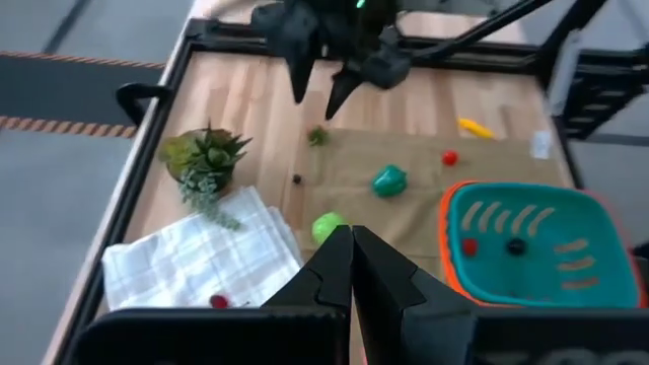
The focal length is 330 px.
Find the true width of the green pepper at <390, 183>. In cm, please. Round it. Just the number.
5

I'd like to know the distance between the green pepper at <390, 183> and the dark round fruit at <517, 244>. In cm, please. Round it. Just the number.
21

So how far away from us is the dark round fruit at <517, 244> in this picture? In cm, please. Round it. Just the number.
50

